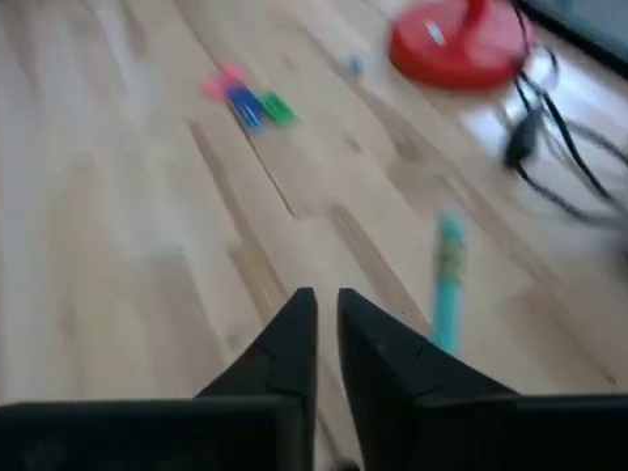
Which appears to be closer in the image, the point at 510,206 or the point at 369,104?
the point at 510,206

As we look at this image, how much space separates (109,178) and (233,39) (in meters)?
0.233

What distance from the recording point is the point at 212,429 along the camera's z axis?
0.116 ft

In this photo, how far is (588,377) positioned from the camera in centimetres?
26.3

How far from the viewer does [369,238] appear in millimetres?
325

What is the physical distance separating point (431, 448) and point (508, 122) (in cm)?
40.0

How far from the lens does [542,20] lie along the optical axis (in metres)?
0.484

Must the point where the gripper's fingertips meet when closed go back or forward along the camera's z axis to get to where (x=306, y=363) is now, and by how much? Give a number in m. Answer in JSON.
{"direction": "back", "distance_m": 0.041}

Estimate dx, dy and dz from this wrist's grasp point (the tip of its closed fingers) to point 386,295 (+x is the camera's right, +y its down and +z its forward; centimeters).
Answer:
(4.4, 2.3, 18.8)

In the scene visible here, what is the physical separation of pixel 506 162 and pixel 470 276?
0.116 meters

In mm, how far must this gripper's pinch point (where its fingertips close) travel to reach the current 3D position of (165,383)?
198

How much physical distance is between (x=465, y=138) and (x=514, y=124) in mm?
41

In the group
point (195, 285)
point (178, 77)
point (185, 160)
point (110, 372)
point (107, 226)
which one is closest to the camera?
point (110, 372)

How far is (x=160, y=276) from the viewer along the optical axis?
30.9 cm

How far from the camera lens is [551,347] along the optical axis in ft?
0.900

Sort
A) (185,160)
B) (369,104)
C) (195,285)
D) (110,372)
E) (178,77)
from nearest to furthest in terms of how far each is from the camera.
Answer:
(110,372)
(195,285)
(185,160)
(369,104)
(178,77)

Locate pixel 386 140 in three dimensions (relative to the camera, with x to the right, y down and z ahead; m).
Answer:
(0.065, -0.086, 0.387)

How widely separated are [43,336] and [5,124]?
0.259m

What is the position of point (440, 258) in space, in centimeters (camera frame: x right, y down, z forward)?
(9.1, 1.6, 31.4)

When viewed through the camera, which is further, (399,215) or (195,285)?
(399,215)

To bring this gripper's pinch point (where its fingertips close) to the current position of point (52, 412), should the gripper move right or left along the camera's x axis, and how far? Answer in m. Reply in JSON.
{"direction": "left", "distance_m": 0.027}

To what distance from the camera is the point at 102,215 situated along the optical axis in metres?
0.343

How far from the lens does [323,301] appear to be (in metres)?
0.296

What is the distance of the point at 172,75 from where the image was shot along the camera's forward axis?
45.4cm

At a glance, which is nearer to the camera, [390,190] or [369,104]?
[390,190]

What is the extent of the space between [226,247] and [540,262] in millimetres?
228

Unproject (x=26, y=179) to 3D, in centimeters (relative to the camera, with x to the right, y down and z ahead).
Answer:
(-25.9, -5.0, 36.9)
